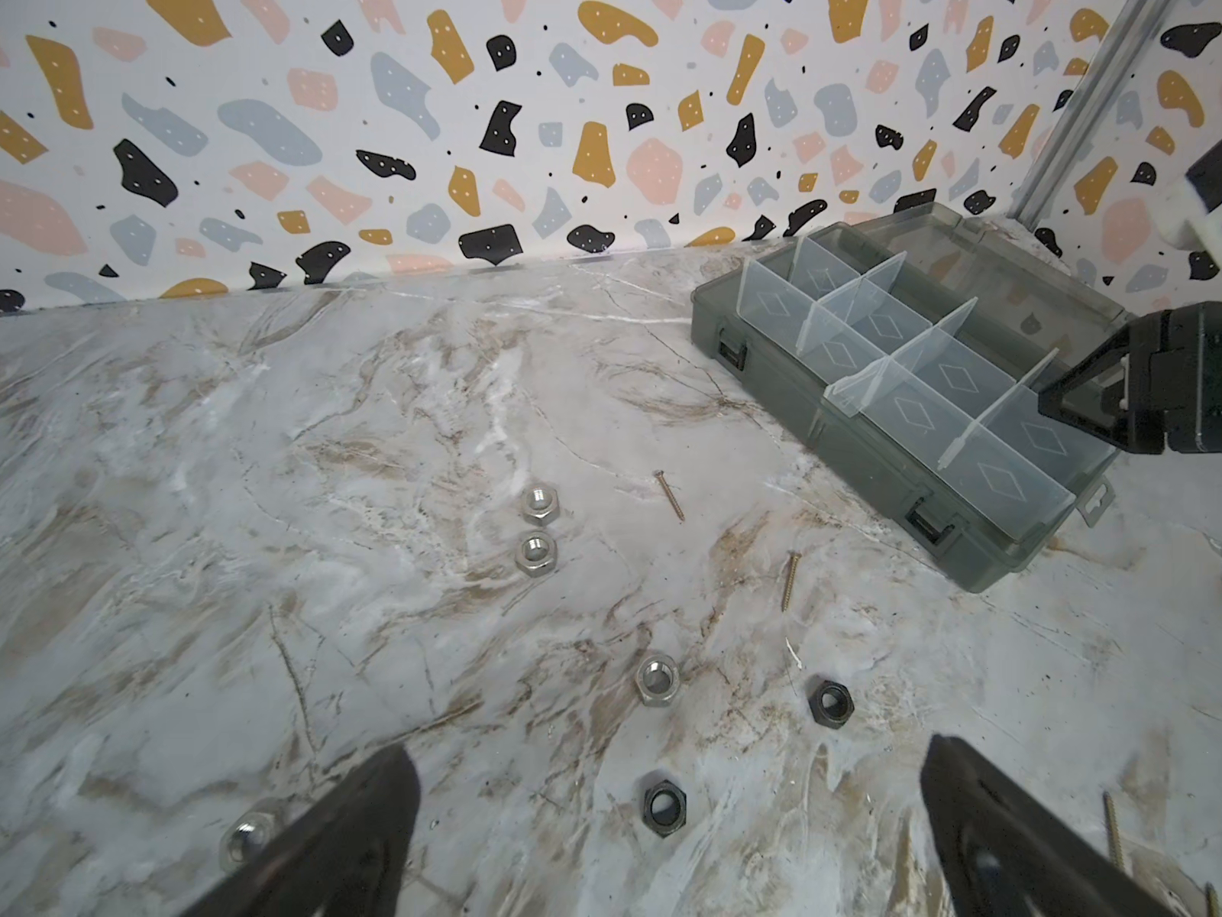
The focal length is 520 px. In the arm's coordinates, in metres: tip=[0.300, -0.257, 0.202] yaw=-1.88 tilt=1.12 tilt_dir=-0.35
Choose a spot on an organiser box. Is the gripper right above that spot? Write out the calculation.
Organiser box: pixel (845, 453)
Going straight down, the gripper lands at: (631, 861)
Gap right in the image ≈ 0.144 m
Gap up in the image ≈ 0.226 m
Image right, in the arm's axes = (cos(yaw), sin(yaw)) = (cos(-1.88), sin(-1.88)) = (-0.304, -0.953)
Image up, in the arm's axes = (-sin(yaw), cos(yaw)) = (0.953, -0.304)
Move = gap right × image right + gap up × image up = 0.144 × (-0.304, -0.953) + 0.226 × (0.953, -0.304) = (0.172, -0.206) m
New position = tip + move = (0.300, -0.257) + (0.172, -0.206) = (0.472, -0.463) m
Distance to move = √(0.172² + (-0.206)²) = 0.268 m
Lined up (within 0.02 m)? 0.268 ≥ 0.02, so no
